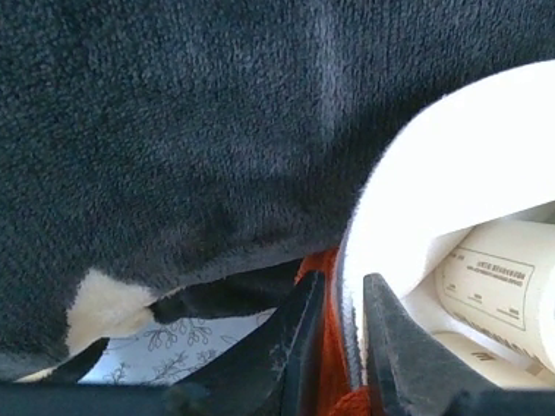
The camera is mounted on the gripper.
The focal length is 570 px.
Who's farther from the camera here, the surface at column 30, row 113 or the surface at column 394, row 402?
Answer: the surface at column 30, row 113
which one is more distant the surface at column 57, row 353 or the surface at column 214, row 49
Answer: the surface at column 57, row 353
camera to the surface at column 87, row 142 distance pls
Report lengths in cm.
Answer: 11.7 cm
